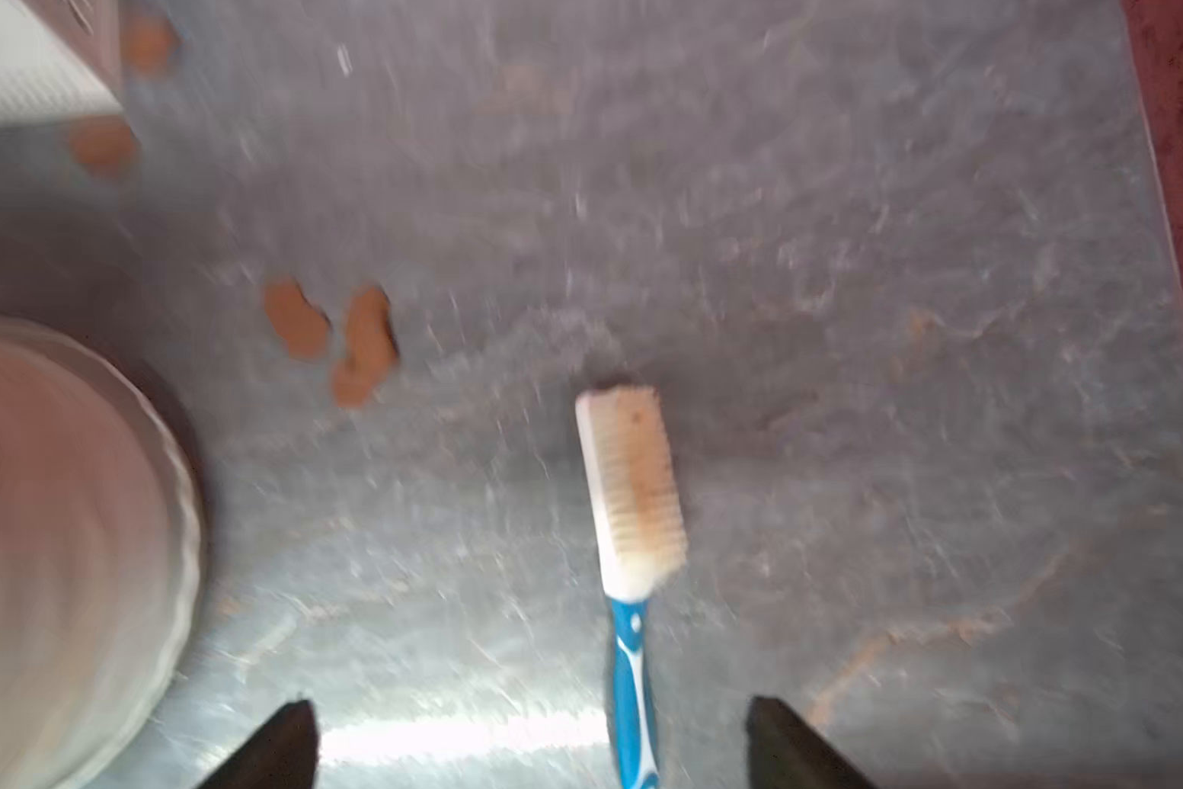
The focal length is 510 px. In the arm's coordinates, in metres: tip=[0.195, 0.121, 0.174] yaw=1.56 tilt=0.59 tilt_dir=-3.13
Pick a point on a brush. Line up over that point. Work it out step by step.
Brush: pixel (621, 425)
Going straight down, the gripper lands at: (530, 595)
Offset right in the image ≈ 0.042 m
Offset up in the image ≈ 0.076 m
Image right, in the arm's axes = (cos(yaw), sin(yaw)) = (cos(1.56), sin(1.56)) = (0.011, 1.000)
Image up, in the arm's axes = (-sin(yaw), cos(yaw)) = (-1.000, 0.011)
Move = offset right × image right + offset up × image up = 0.042 × (0.011, 1.000) + 0.076 × (-1.000, 0.011) = (-0.076, 0.043) m
New position = tip + move = (0.195, 0.121) + (-0.076, 0.043) = (0.119, 0.164) m
Distance to move = √((-0.076)² + 0.043²) = 0.087 m
Already lined up (within 0.02 m)? 0.087 ≥ 0.02, so no
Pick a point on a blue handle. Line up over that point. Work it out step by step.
Blue handle: pixel (631, 613)
Going straight down, the gripper lands at: (530, 595)
Offset right in the image ≈ 0.050 m
Offset up in the image ≈ -0.006 m
Image right, in the arm's axes = (cos(yaw), sin(yaw)) = (cos(1.56), sin(1.56)) = (0.011, 1.000)
Image up, in the arm's axes = (-sin(yaw), cos(yaw)) = (-1.000, 0.011)
Move = offset right × image right + offset up × image up = 0.050 × (0.011, 1.000) + (-0.006) × (-1.000, 0.011) = (0.007, 0.050) m
New position = tip + move = (0.195, 0.121) + (0.007, 0.050) = (0.202, 0.171) m
Distance to move = √(0.007² + 0.050²) = 0.050 m
Already lined up (within 0.02 m)? 0.050 ≥ 0.02, so no
